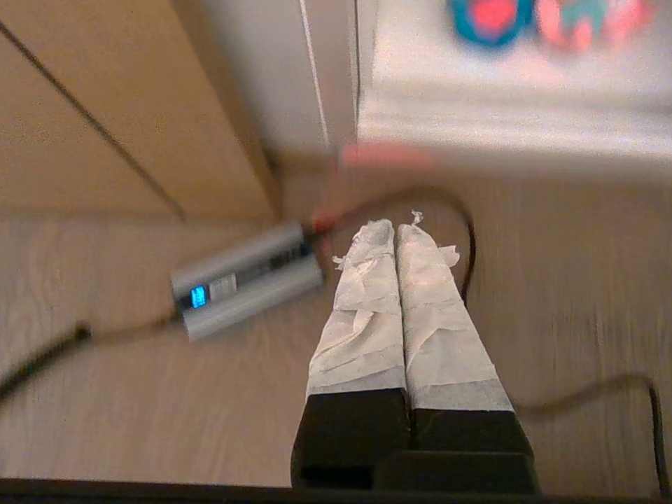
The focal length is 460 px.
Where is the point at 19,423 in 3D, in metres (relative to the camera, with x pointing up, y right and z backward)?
(-0.260, -0.478, -0.688)

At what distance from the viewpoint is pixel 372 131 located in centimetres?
73.1

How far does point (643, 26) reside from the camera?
2.420ft

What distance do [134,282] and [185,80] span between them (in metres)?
0.417

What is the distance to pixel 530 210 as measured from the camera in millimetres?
733

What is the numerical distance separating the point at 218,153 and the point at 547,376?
55.1 cm

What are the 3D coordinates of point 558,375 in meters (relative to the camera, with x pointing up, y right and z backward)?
(-0.180, 0.324, -0.649)

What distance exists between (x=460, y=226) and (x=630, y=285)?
27.2cm

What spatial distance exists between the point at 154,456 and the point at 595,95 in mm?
869

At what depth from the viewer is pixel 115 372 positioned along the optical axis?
2.293 feet

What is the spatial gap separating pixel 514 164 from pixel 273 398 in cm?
53.8

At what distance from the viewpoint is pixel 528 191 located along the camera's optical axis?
74.4cm

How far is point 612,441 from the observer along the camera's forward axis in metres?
0.615

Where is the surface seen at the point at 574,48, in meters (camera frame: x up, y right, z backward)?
(0.314, 0.368, -0.692)

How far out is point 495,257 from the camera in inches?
28.02

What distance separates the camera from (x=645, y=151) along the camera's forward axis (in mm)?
686

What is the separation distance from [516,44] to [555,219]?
29.7 centimetres

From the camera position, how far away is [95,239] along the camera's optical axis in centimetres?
77.3
